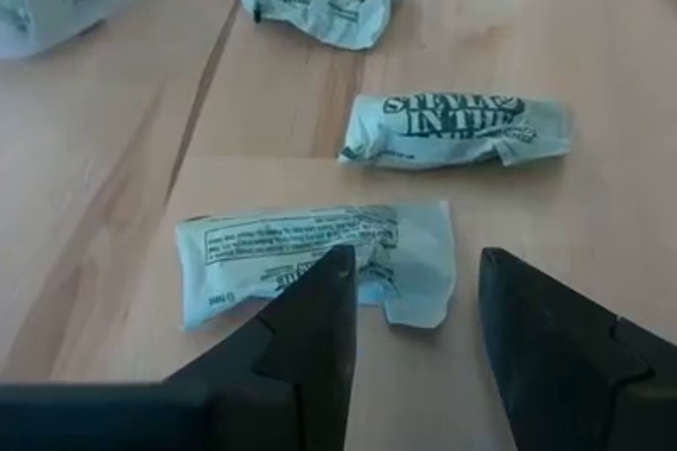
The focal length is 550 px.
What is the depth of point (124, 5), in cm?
17.6
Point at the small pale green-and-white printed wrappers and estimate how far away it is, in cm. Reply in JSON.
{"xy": [453, 130], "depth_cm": 12.2}
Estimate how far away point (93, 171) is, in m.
0.140
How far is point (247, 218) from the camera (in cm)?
12.2
